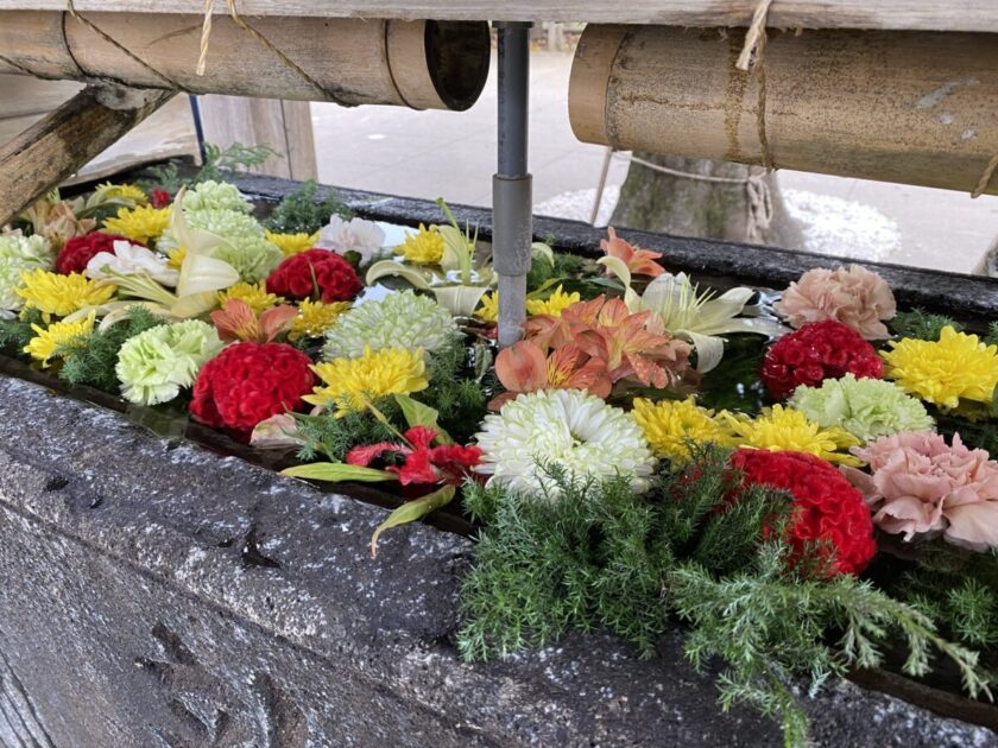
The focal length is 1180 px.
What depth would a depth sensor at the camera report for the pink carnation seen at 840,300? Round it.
Approximately 72 cm
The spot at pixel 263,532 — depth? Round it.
Approximately 56 cm
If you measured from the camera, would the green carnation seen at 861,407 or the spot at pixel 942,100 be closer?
The spot at pixel 942,100
